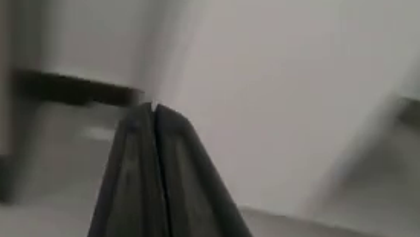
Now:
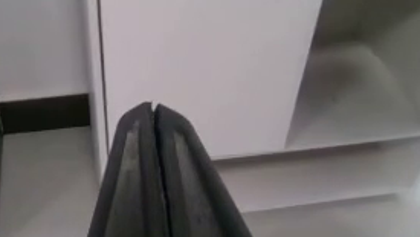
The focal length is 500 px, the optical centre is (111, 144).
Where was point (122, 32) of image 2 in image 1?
[186, 91]
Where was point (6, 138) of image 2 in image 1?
[44, 107]
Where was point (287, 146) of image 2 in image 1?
[305, 217]
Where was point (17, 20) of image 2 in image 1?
[92, 6]
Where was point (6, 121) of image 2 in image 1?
[54, 90]
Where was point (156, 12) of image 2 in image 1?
[224, 85]
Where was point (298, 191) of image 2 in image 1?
out of view
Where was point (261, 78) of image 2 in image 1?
[302, 163]
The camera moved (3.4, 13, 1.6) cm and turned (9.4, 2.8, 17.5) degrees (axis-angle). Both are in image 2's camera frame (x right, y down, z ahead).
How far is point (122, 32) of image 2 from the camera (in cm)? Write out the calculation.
Same point in image 1: (186, 91)
Lens distortion: small
With the camera's turn undone = (186, 91) rotated by (-9.4, -2.8, -17.5) degrees = (154, 156)
Parallax in y = 156 - 32 = 124 px
Pixels from centre = 156 - 144 = 12 px
Depth = (focal length * move down - pixels from centre * move ahead) / parallax = (500 * 13 - 12 * 1.6) / 124 = (6500 - 19.2) / 124 = 6480.8 / 124 = 52.3 cm
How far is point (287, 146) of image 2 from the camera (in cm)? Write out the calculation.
Same point in image 1: (305, 217)
Lens distortion: small
With the camera's turn undone = (305, 217) rotated by (-9.4, -2.8, -17.5) degrees = (308, 240)
Parallax in y = 240 - 146 = 94 px
Pixels from centre = 240 - 144 = 96 px
Depth = (focal length * move down - pixels from centre * move ahead) / parallax = (500 * 13 - 96 * 1.6) / 94 = (6500 - 153.6) / 94 = 6346.4 / 94 = 67.5 cm
